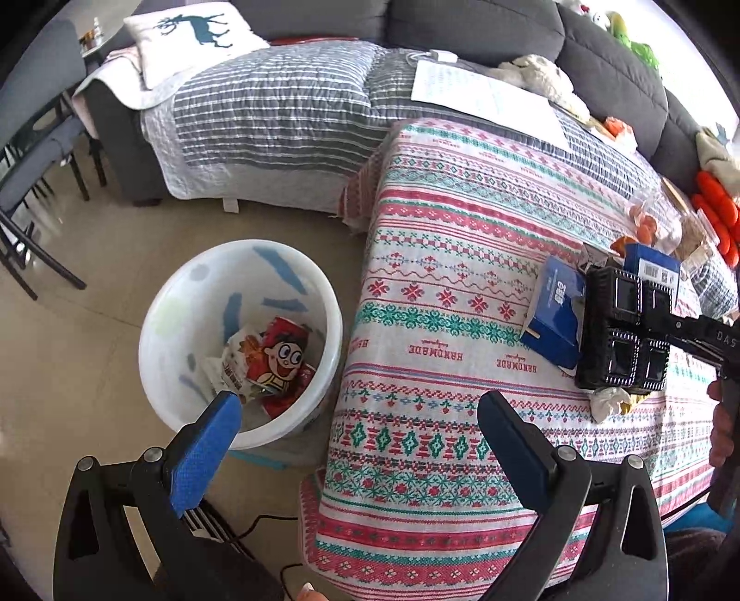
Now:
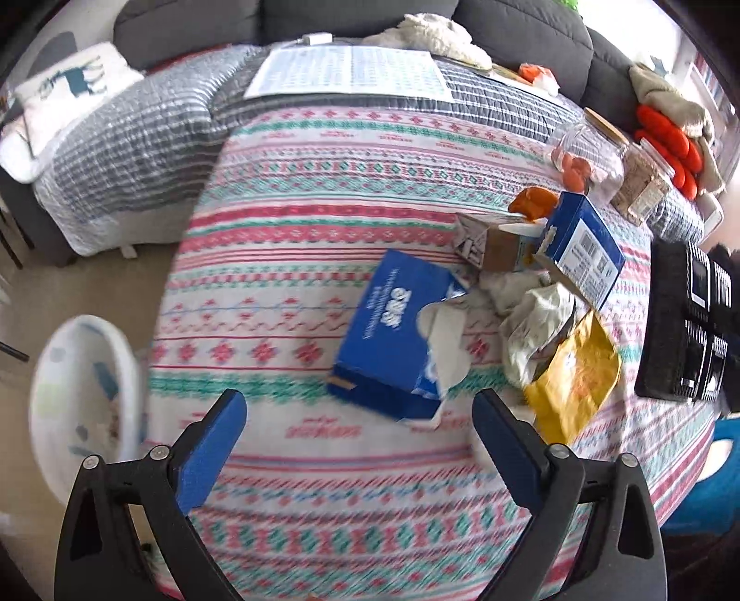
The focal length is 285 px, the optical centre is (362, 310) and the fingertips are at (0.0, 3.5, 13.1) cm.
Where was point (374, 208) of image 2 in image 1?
[530, 224]
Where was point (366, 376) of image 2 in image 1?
[550, 330]
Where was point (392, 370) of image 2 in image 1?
[562, 330]
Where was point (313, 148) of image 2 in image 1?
[477, 162]
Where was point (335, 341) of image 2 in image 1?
[521, 307]
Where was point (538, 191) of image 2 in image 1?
[629, 238]
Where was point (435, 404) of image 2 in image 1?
[575, 360]
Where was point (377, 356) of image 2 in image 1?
[554, 320]
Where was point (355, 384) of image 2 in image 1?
[539, 336]
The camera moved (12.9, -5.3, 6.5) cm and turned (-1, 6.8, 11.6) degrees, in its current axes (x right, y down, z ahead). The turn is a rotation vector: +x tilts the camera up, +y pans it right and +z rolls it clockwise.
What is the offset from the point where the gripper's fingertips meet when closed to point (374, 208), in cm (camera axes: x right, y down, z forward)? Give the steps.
Same point in image 1: (530, 224)
Lens distortion: too large to triangulate
Depth by eye: about 23.9 cm
Right of the camera: about 1.0 cm
Down from the camera: about -9.0 cm
From the fingertips = (right, down, depth) - fingertips = (1.0, -9.0, 23.9) - (0.0, 3.5, 13.1) = (1.0, -12.5, 10.8) cm
Between the fingers? no
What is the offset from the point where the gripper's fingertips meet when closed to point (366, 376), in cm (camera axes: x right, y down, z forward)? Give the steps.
Same point in image 1: (550, 330)
Lens distortion: too large to triangulate
Depth by eye: about 15.1 cm
Right of the camera = (x - centre x) * depth / focal length = (366 - 362) * 15.1 / 285 = 0.2 cm
Down from the camera = (y - centre y) * depth / focal length = (376 - 310) * 15.1 / 285 = 3.5 cm
From the fingertips = (right, down, depth) - fingertips = (0.2, 3.5, 15.1) - (0.0, 3.5, 13.1) = (0.2, 0.0, 2.0) cm
Between the fingers? no
